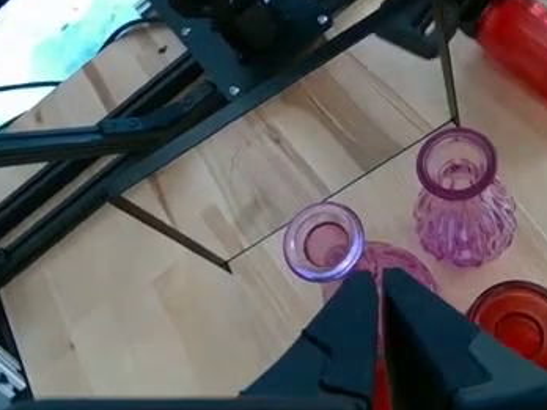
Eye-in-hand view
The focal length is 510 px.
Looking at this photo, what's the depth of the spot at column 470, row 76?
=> 41.9 centimetres
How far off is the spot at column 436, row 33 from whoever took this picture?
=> 33.2 centimetres
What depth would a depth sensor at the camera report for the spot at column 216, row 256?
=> 45.0 centimetres
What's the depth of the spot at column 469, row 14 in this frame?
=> 34.8 centimetres
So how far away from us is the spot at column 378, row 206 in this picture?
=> 40.8 centimetres
